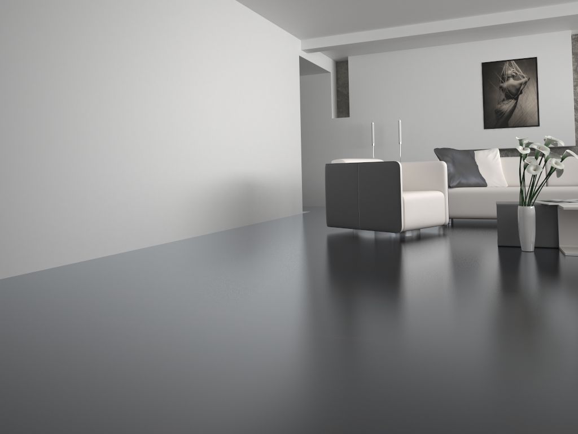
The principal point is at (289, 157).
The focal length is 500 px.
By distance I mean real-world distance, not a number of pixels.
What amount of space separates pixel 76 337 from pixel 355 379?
1044mm

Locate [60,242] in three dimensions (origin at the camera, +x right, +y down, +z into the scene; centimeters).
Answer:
(-150, 56, 326)

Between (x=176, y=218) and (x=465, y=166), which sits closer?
(x=176, y=218)

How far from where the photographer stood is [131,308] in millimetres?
2167

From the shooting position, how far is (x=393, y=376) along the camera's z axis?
4.57ft

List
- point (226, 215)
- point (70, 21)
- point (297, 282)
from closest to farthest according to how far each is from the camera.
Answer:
point (297, 282) → point (70, 21) → point (226, 215)

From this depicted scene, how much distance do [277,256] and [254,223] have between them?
231 cm

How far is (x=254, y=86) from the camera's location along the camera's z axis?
5.84m

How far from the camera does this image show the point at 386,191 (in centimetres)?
428

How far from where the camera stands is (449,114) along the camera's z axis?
25.1 ft

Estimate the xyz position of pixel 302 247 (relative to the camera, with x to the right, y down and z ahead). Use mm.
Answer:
(107, 697, 3854)

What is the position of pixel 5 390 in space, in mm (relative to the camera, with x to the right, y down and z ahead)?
(-776, 636, 1360)

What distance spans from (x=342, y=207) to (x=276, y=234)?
0.67 metres

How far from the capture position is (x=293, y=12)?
5.95 meters

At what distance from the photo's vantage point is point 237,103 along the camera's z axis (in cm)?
547

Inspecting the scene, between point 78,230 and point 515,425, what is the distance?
9.86ft

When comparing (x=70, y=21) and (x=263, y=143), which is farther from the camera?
(x=263, y=143)

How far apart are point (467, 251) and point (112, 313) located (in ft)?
8.01

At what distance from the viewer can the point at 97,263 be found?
3.32 meters

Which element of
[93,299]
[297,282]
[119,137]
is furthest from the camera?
[119,137]

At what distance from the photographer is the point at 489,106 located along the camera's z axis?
7.40 m

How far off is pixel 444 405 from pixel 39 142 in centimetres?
283

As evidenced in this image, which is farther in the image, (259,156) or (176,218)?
(259,156)
